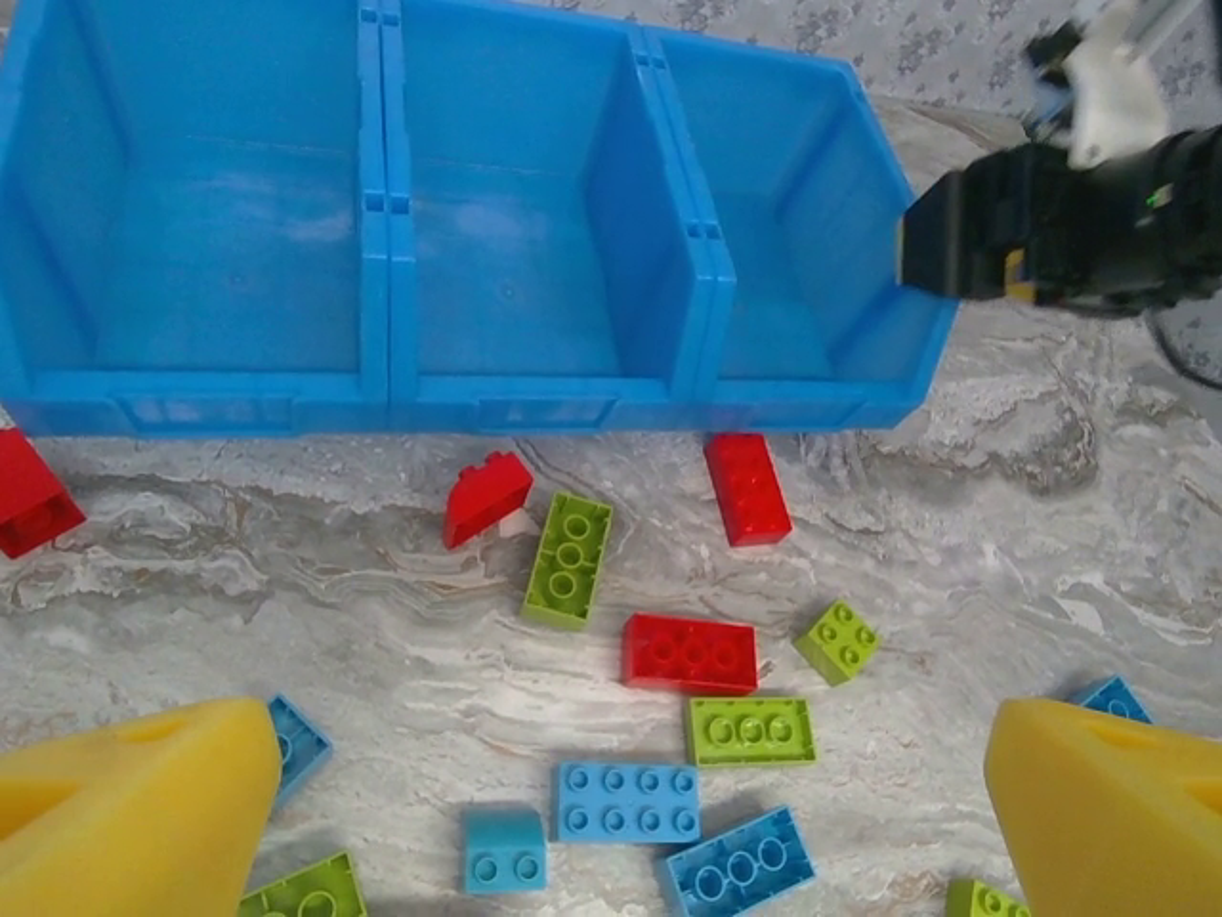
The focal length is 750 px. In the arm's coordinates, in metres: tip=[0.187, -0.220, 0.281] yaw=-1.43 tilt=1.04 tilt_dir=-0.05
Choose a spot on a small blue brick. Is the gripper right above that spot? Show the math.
Small blue brick: at (508, 847)
Where the gripper would land: (432, 869)
Error right in the image ≈ 0.026 m
Error up in the image ≈ 0.006 m
Image right, in the arm's axes = (cos(yaw), sin(yaw)) = (cos(-1.43), sin(-1.43)) = (0.140, -0.990)
Image up, in the arm's axes = (-sin(yaw), cos(yaw)) = (0.990, 0.140)
Move = error right * image right + error up * image up = 0.026 * (0.140, -0.990) + 0.006 * (0.990, 0.140) = (0.010, -0.025) m
Target = tip + move = (0.187, -0.220) + (0.010, -0.025) = (0.197, -0.245) m
Distance to move = sqrt(0.010^2 + (-0.025)^2) = 0.027 m
Lined up (within 0.02 m)? 0.027 >= 0.02, so no
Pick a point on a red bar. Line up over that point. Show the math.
Red bar: at (749, 488)
Where the gripper would land: (432, 869)
Error right in the image ≈ 0.146 m
Error up in the image ≈ 0.192 m
Image right, in the arm's axes = (cos(yaw), sin(yaw)) = (cos(-1.43), sin(-1.43)) = (0.140, -0.990)
Image up, in the arm's axes = (-sin(yaw), cos(yaw)) = (0.990, 0.140)
Move = error right * image right + error up * image up = 0.146 * (0.140, -0.990) + 0.192 * (0.990, 0.140) = (0.211, -0.118) m
Target = tip + move = (0.187, -0.220) + (0.211, -0.118) = (0.398, -0.338) m
Distance to move = sqrt(0.211^2 + (-0.118)^2) = 0.242 m
Lined up to begin with (within 0.02 m)? 0.242 >= 0.02, so no
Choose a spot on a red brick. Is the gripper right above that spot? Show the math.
Red brick: at (690, 652)
Where the gripper would land: (432, 869)
Error right in the image ≈ 0.109 m
Error up in the image ≈ 0.096 m
Image right, in the arm's axes = (cos(yaw), sin(yaw)) = (cos(-1.43), sin(-1.43)) = (0.140, -0.990)
Image up, in the arm's axes = (-sin(yaw), cos(yaw)) = (0.990, 0.140)
Move = error right * image right + error up * image up = 0.109 * (0.140, -0.990) + 0.096 * (0.990, 0.140) = (0.110, -0.094) m
Target = tip + move = (0.187, -0.220) + (0.110, -0.094) = (0.297, -0.314) m
Distance to move = sqrt(0.110^2 + (-0.094)^2) = 0.145 m
Lined up (within 0.02 m)? 0.145 >= 0.02, so no
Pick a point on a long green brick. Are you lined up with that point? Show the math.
Long green brick: at (569, 558)
Where the gripper would land: (432, 869)
Error right in the image ≈ 0.047 m
Error up in the image ≈ 0.139 m
Image right, in the arm's axes = (cos(yaw), sin(yaw)) = (cos(-1.43), sin(-1.43)) = (0.140, -0.990)
Image up, in the arm's axes = (-sin(yaw), cos(yaw)) = (0.990, 0.140)
Move = error right * image right + error up * image up = 0.047 * (0.140, -0.990) + 0.139 * (0.990, 0.140) = (0.144, -0.027) m
Target = tip + move = (0.187, -0.220) + (0.144, -0.027) = (0.331, -0.247) m
Distance to move = sqrt(0.144^2 + (-0.027)^2) = 0.147 m
Lined up (within 0.02 m)? 0.147 >= 0.02, so no
